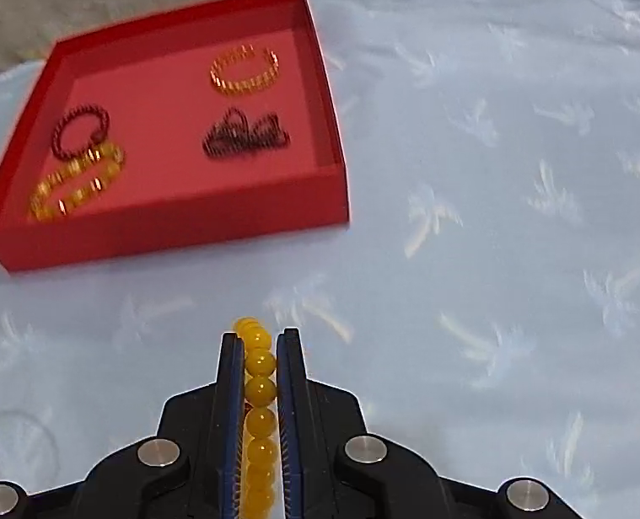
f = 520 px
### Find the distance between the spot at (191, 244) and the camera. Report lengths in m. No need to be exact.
I'd say 0.31m.

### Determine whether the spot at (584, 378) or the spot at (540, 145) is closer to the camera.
The spot at (584, 378) is in front.

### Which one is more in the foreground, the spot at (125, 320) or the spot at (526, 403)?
Going with the spot at (526, 403).

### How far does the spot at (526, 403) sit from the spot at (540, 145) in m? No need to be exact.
roughly 0.20m

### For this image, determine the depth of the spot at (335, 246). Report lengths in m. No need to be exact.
I'd estimate 0.31m.

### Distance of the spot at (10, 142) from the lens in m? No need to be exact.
Maybe 0.34m.

